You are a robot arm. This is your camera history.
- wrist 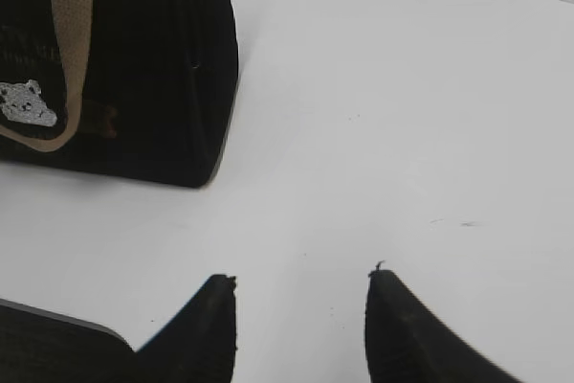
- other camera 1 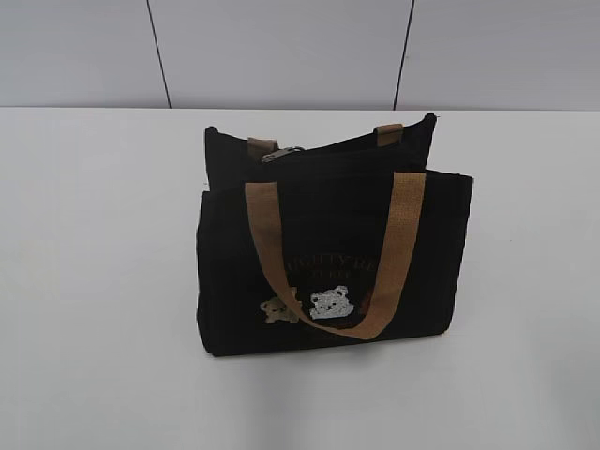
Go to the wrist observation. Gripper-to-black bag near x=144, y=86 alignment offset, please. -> 106 millimetres to the left, then 17 millimetres up
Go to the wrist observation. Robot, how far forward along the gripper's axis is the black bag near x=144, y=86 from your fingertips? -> 239 millimetres
